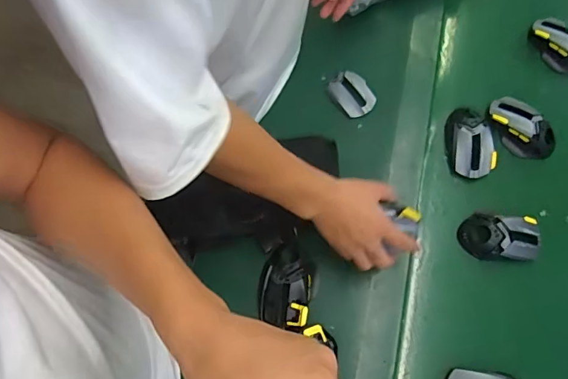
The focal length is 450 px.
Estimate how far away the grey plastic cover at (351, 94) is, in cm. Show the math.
Edges: (335, 76), (369, 113)
Actual size ~ 8.0 cm
Size in the image = sqrt((369 - 335)**2 + (113 - 76)**2) = 50 px
Distance = focal length * actual size / size in the image = 450 * 8.0 / 50 = 72.0 cm
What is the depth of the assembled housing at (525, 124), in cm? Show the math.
Edges: (490, 103), (551, 154)
Actual size ~ 12.6 cm
Size in the image = sqrt((551 - 490)**2 + (154 - 103)**2) = 80 px
Distance = focal length * actual size / size in the image = 450 * 12.6 / 80 = 70.9 cm
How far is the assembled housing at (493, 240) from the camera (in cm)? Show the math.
Edges: (456, 234), (540, 241)
Actual size ~ 12.2 cm
Size in the image = sqrt((540 - 456)**2 + (241 - 234)**2) = 84 px
Distance = focal length * actual size / size in the image = 450 * 12.2 / 84 = 65.4 cm
